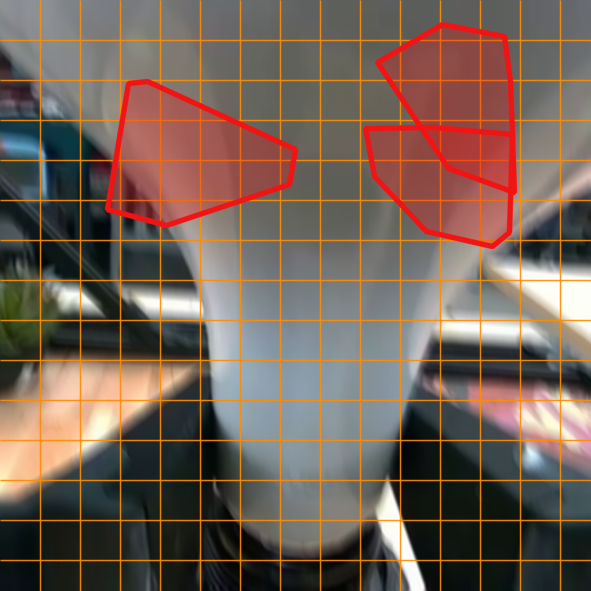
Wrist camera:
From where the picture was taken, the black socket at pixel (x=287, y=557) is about 3.6 inches away.
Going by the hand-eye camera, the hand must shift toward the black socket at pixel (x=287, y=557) down.
